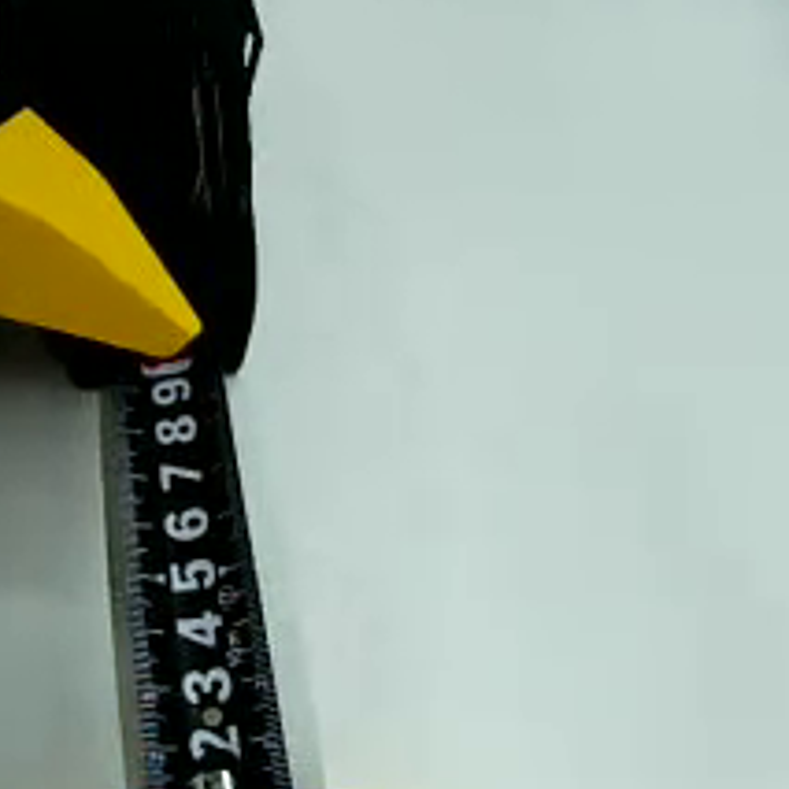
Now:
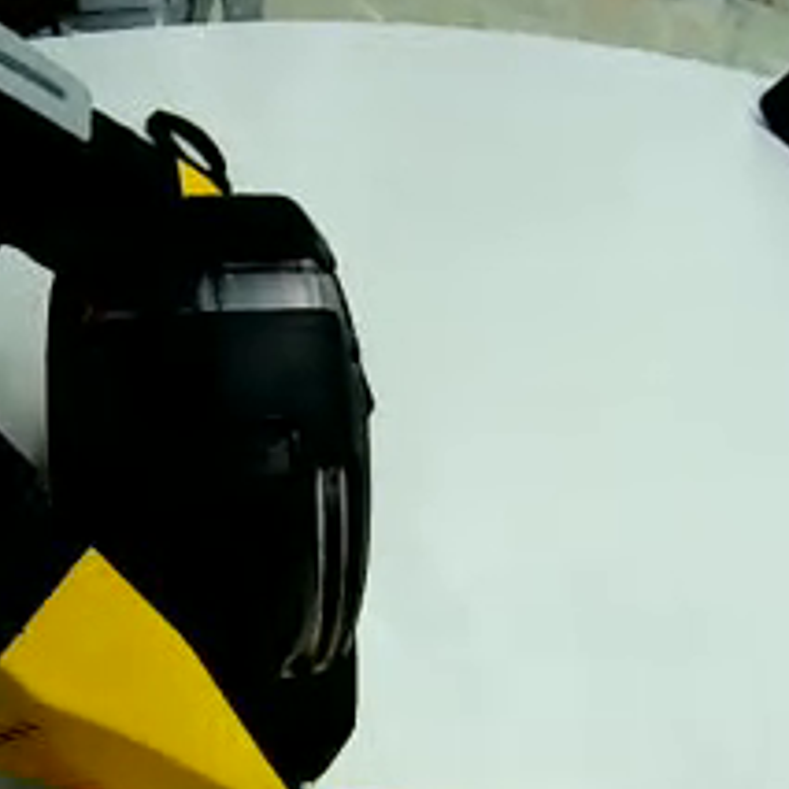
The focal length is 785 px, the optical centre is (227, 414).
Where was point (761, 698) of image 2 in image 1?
[689, 378]
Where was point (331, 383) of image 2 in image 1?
out of view
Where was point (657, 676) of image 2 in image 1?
[580, 341]
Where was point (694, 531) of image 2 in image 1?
[627, 229]
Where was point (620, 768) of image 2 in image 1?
[538, 414]
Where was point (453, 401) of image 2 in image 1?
[398, 110]
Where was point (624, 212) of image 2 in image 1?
out of view
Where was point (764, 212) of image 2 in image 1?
out of view
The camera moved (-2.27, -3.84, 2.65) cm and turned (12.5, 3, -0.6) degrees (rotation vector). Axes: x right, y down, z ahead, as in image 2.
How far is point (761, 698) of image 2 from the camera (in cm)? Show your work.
Same point in image 1: (689, 378)
Lens distortion: too large to triangulate
Estimated depth ≈ 14.9 cm
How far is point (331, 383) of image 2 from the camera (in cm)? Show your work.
Same point in image 1: out of view, so can't triangulate
Estimated depth ≈ 10.1 cm
